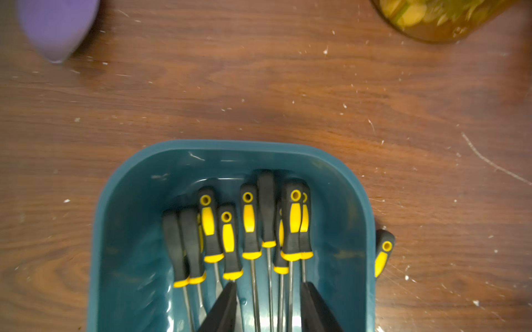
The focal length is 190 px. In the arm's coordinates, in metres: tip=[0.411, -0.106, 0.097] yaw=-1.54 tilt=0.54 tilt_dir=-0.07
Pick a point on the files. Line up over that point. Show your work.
Files: at (250, 224)
Spot straight below the gripper: (261, 249)
Offset right in the image ≈ -0.008 m
Offset up in the image ≈ 0.019 m
Image right, in the arm's axes = (cos(yaw), sin(yaw)) = (cos(-1.54), sin(-1.54)) = (0.031, -1.000)
Image up, in the arm's axes = (-sin(yaw), cos(yaw)) = (1.000, 0.031)
Move = offset right × image right + offset up × image up = -0.008 × (0.031, -1.000) + 0.019 × (1.000, 0.031) = (0.019, 0.009) m
Goal = tip + move = (0.411, -0.106) + (0.019, 0.009) = (0.430, -0.097) m
Length of the move = √(0.019² + 0.009²) = 0.021 m
Already lined up (within 0.02 m)? 0.021 ≥ 0.02, so no
